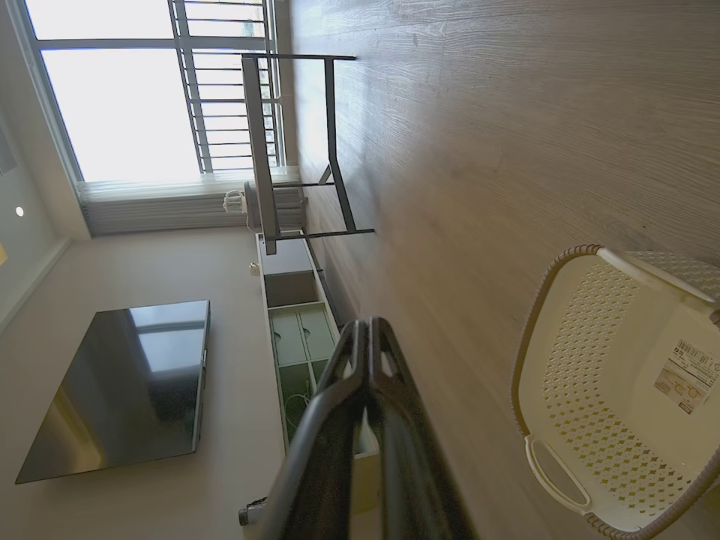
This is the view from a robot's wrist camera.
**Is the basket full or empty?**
The basket is empty, apart from a label attached to its inside.

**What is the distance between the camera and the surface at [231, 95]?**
around 11.2 feet

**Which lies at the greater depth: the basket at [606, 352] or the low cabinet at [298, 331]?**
the low cabinet

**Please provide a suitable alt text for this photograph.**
A sideways view of a living room with a gripper in front, a cream basket on the floor and a television on the wall.

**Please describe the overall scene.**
The image shows a bright indoor room, viewed sideways, with a wood-patterned floor and large windows. A television is mounted on the wall above a low cabinet, and a table stands near the windows. A dark gripper extends into the view, and a cream perforated basket rests on the floor nearby.

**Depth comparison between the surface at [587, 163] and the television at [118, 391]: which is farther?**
the television at [118, 391]

